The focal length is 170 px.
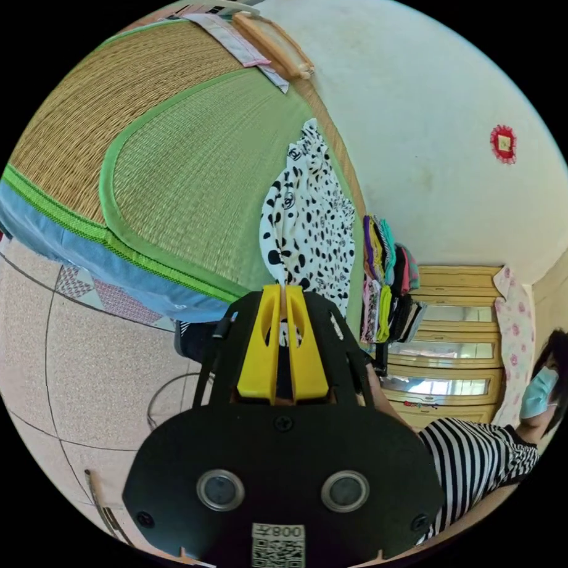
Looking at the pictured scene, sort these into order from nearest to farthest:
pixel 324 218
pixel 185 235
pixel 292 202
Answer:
pixel 185 235 → pixel 292 202 → pixel 324 218

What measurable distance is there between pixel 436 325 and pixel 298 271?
75.90 inches

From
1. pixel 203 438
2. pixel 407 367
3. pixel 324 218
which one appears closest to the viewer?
pixel 203 438

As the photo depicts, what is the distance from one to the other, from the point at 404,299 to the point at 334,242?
1256 mm

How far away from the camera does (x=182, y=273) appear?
18.9 centimetres

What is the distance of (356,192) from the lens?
98.1 centimetres

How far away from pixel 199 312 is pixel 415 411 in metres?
2.136

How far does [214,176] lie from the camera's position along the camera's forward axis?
0.715 ft

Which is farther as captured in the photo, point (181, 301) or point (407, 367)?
point (407, 367)

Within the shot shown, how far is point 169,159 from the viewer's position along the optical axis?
0.511 ft

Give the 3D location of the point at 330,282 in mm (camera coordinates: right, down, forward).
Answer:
(154, -4, 556)

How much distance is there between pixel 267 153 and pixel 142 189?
11.16 inches

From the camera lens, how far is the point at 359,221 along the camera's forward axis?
100.7 centimetres

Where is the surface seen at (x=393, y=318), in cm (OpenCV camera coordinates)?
(97.8, 29.7, 134.6)

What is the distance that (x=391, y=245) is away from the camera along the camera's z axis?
102.1cm

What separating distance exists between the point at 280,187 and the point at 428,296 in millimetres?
1997

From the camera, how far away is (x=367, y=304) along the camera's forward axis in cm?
107.3

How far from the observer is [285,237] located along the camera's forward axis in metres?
0.364

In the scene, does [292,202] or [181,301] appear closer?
[181,301]

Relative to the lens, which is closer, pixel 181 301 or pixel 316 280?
pixel 181 301

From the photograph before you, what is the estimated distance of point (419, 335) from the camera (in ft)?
4.833

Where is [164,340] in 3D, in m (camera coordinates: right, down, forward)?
(-0.525, 0.241, 0.628)

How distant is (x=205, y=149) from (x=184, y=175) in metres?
0.063
